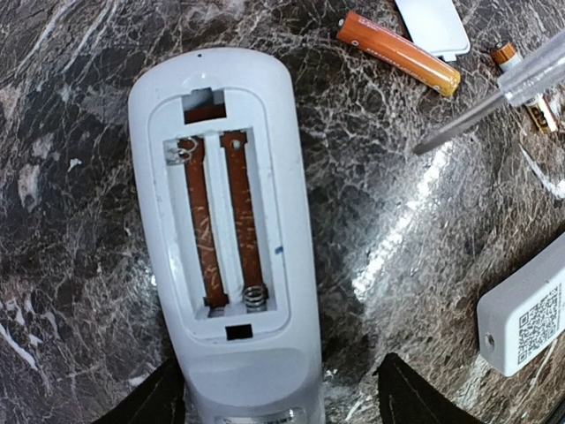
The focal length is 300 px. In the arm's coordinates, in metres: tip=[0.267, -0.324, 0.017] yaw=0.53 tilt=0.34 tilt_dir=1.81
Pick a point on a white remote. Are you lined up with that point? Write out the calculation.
White remote: pixel (222, 266)
Where the gripper would land: (282, 374)
Error right in the image: about -0.017 m
Error up in the image: about 0.042 m
Image right, in the arm's axes = (cos(yaw), sin(yaw)) = (cos(0.53), sin(0.53)) = (0.863, 0.506)
Image up, in the arm's axes = (-sin(yaw), cos(yaw)) = (-0.506, 0.863)
Move = error right * image right + error up * image up = -0.017 * (0.863, 0.506) + 0.042 * (-0.506, 0.863) = (-0.036, 0.028) m
New position = tip + move = (0.267, -0.324) + (-0.036, 0.028) = (0.231, -0.296) m
Length of the move = sqrt((-0.036)^2 + 0.028^2) = 0.046 m
Lined up (within 0.02 m)? 0.046 >= 0.02, so no
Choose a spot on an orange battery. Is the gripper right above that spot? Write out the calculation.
Orange battery: pixel (399, 54)
Where the gripper would land: (282, 374)
Error right in the image: about 0.037 m
Error up in the image: about 0.103 m
Image right, in the arm's axes = (cos(yaw), sin(yaw)) = (cos(0.53), sin(0.53)) = (0.863, 0.506)
Image up, in the arm's axes = (-sin(yaw), cos(yaw)) = (-0.506, 0.863)
Move = error right * image right + error up * image up = 0.037 * (0.863, 0.506) + 0.103 * (-0.506, 0.863) = (-0.020, 0.108) m
New position = tip + move = (0.267, -0.324) + (-0.020, 0.108) = (0.247, -0.216) m
Length of the move = sqrt((-0.020)^2 + 0.108^2) = 0.110 m
Lined up (within 0.02 m)? 0.110 >= 0.02, so no
